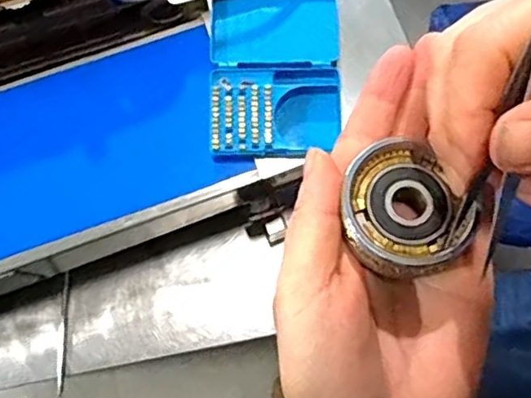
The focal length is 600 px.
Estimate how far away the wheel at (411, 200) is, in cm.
21.5
